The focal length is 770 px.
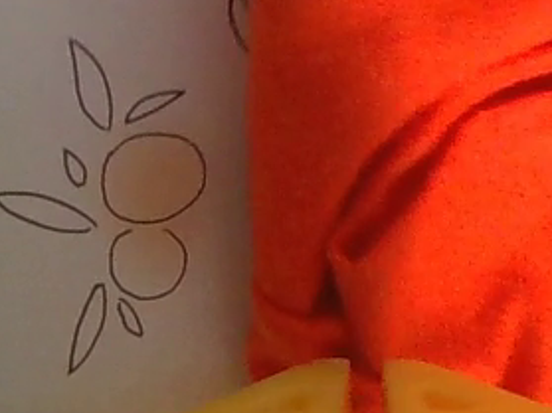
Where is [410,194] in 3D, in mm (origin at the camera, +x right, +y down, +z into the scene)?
(15, -1, 86)

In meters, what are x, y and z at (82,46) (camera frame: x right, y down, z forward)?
(-0.021, -0.018, 0.086)

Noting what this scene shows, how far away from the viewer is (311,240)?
3.51 inches

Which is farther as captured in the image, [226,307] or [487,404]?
[226,307]

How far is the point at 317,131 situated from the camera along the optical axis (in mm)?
86

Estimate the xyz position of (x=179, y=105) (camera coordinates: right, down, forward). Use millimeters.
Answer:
(-11, -12, 93)

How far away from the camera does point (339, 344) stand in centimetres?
9.2

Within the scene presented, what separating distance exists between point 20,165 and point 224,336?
33mm

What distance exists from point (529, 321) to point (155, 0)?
60 mm

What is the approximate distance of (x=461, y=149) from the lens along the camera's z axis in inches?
3.35

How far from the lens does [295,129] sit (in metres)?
0.09

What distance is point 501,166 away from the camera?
3.45 inches

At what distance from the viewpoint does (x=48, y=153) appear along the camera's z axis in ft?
0.28

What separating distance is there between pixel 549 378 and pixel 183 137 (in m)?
0.06

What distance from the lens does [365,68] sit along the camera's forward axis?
82 millimetres

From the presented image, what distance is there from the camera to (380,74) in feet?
0.27

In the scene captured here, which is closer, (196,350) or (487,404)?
(487,404)

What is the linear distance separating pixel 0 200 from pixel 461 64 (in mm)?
51
